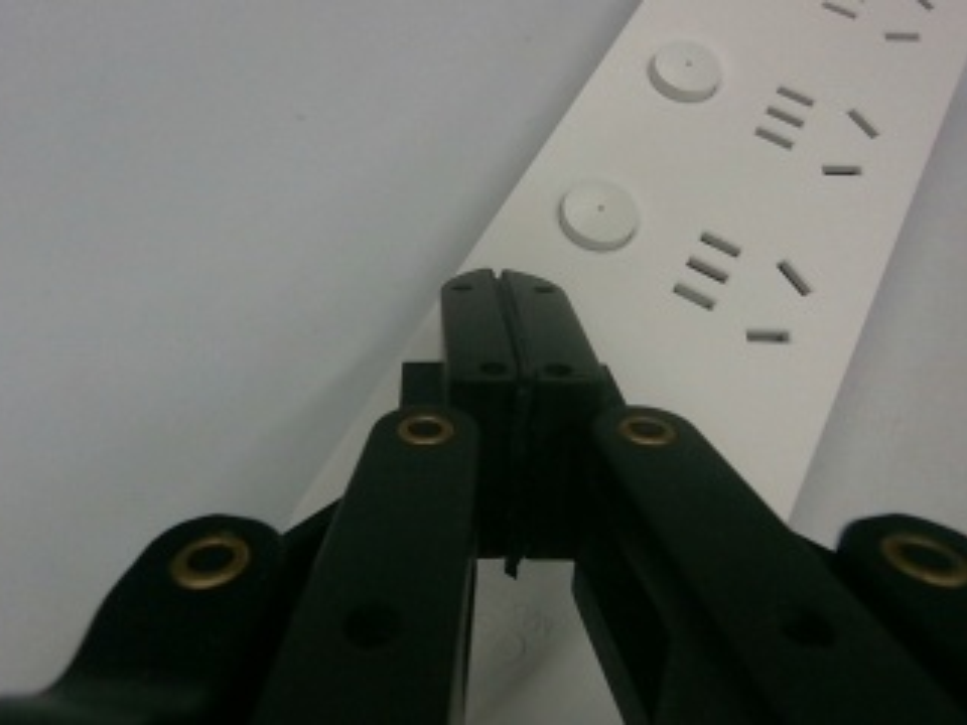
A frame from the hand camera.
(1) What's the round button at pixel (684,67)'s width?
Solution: 15 millimetres
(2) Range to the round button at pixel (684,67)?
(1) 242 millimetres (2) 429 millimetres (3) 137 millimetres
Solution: 3
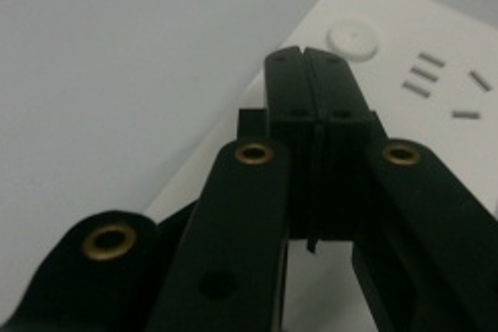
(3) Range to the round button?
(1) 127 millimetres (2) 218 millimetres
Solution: 1
